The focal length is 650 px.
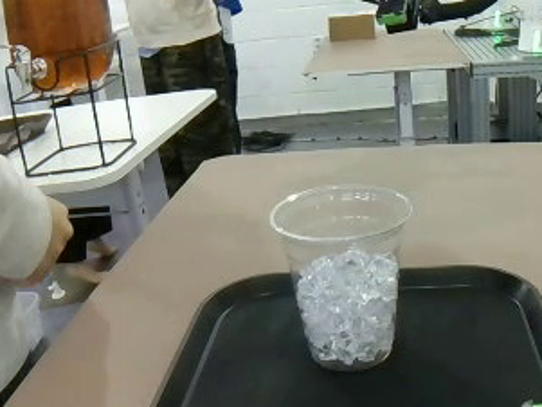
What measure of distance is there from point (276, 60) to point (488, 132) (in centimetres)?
184.7

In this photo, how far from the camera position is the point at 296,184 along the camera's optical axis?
78.4 cm

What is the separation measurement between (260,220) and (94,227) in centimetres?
201.4

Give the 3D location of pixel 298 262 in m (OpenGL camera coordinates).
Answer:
(0.017, -0.036, -0.405)

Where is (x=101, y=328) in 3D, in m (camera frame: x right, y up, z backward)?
(-0.142, -0.101, -0.521)

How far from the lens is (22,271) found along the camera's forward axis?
0.49m

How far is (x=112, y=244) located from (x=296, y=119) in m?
1.82

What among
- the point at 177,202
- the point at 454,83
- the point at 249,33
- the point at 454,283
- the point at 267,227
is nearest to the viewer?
the point at 454,283

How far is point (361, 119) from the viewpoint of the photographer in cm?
406.9

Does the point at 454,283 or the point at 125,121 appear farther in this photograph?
the point at 125,121

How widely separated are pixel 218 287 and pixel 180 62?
6.137 feet

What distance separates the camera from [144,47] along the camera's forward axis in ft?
7.61

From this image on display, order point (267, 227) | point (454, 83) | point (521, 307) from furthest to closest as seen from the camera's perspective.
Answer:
point (454, 83)
point (267, 227)
point (521, 307)

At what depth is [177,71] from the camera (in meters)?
2.33

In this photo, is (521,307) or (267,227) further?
(267,227)

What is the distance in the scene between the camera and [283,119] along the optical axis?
13.795ft

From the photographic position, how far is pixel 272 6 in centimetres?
394.1

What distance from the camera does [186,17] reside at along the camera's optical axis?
88.34 inches

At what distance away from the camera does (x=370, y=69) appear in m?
2.32

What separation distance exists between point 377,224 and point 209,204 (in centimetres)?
35.7

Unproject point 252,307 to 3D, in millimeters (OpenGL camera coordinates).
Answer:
(-15, -84, -523)

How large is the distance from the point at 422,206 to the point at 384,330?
0.28 meters

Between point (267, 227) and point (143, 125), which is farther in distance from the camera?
point (143, 125)
